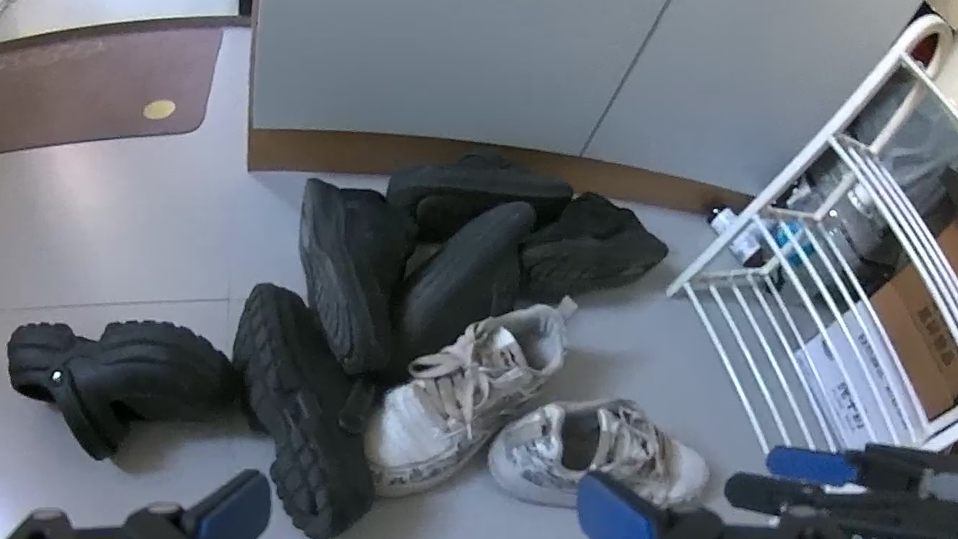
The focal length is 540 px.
Turn the picture a full 360 degrees. Is the brown doormat now to the right or left of the chunky black shoe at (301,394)?
=> left
Suppose the wrist-camera picture is spun 180 degrees. Of the brown doormat or the plain white sneaker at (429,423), which ends up closer to the image's bottom?
=> the brown doormat
Is the chunky black shoe's pixel x-coordinate greater than half the image width?
=> no
Which direction, left or right, should a viewer glance to move from the plain white sneaker over to the brown doormat in this picture?
=> left
